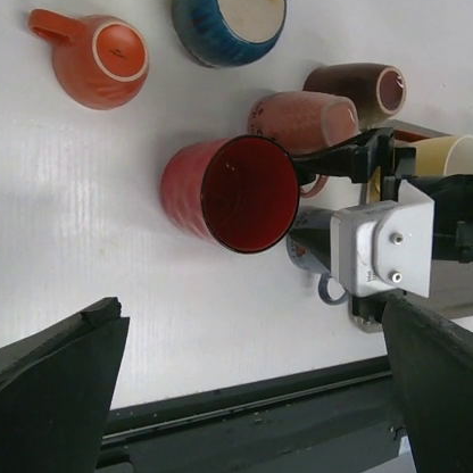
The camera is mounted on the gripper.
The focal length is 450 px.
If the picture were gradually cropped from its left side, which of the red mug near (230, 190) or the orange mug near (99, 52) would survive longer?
the red mug

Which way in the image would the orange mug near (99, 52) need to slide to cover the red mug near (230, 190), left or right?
right

